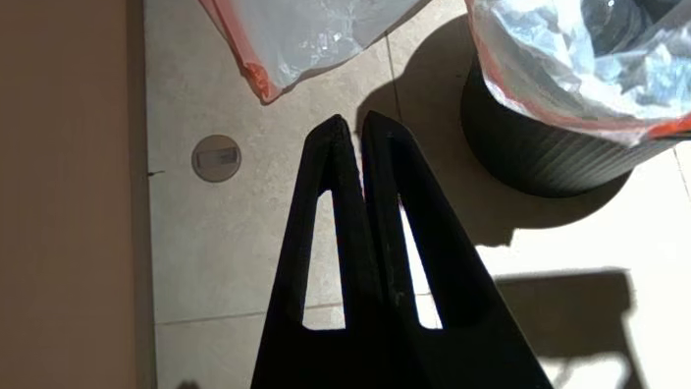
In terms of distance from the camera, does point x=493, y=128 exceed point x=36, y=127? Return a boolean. True
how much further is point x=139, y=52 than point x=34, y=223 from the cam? 39.3 cm.
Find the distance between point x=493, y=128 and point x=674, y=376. 32.8 cm.
